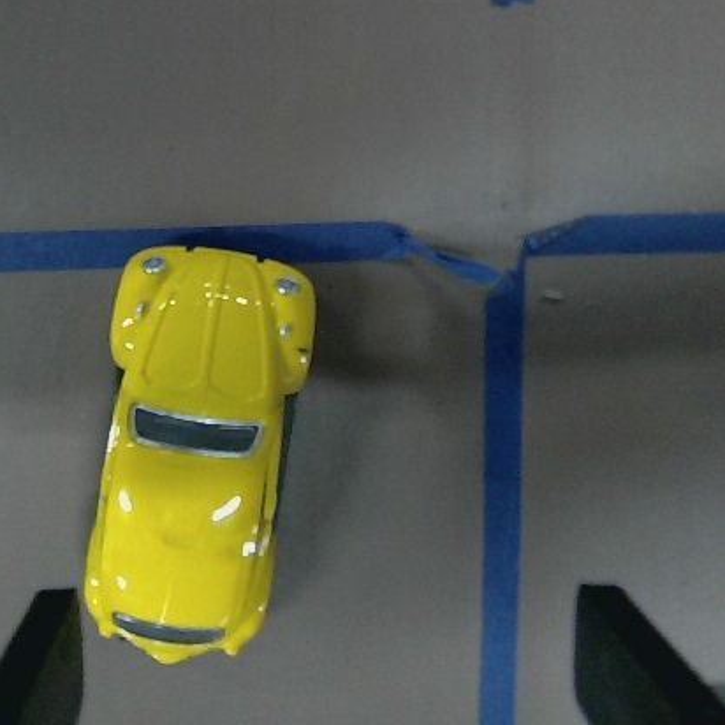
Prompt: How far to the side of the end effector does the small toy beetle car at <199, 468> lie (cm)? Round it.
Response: 3 left

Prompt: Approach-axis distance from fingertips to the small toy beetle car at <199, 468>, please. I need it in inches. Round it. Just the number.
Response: 1

